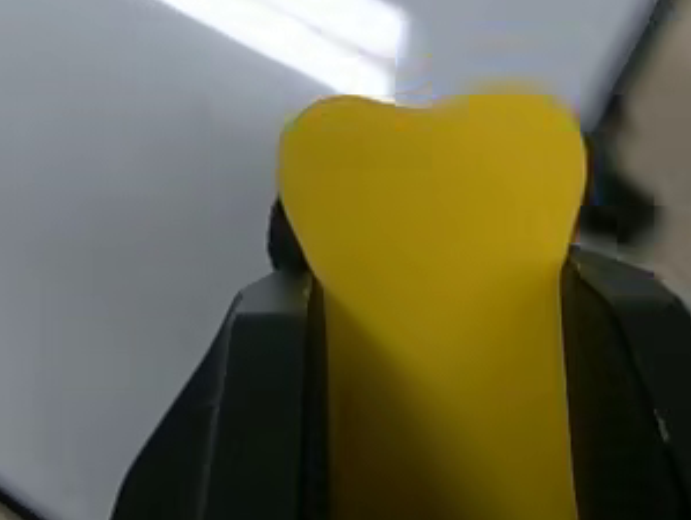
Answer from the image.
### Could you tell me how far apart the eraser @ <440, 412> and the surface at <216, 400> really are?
Somewhere around 0.027 meters.

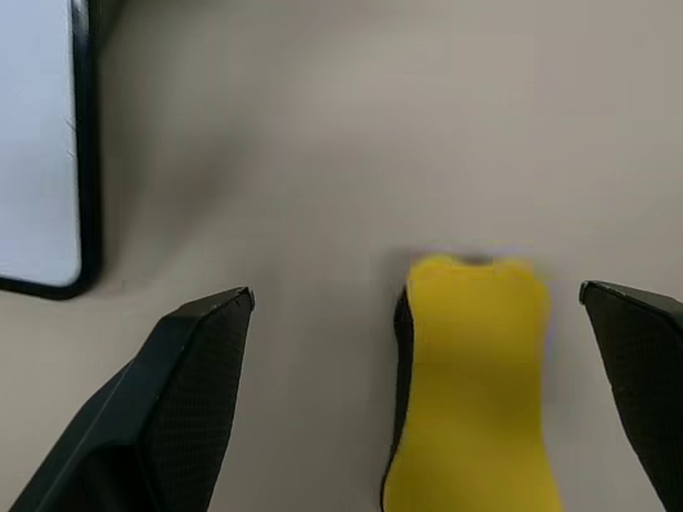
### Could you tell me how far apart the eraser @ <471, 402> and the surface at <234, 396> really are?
Somewhere around 0.057 meters.

